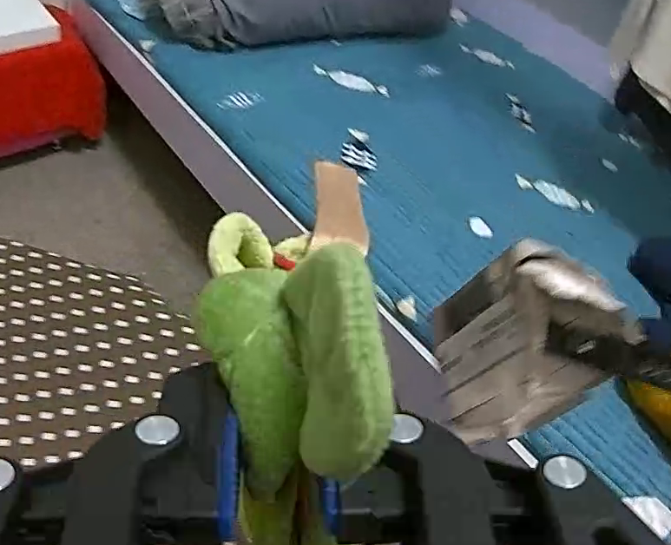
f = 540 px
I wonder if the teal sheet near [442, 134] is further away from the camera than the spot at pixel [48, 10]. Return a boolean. false
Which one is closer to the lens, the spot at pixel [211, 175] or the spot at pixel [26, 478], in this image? the spot at pixel [26, 478]
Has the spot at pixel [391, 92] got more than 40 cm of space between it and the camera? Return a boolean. true
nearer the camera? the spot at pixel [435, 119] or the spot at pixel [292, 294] the spot at pixel [292, 294]
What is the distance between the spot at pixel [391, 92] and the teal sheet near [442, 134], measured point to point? ~16.5 cm
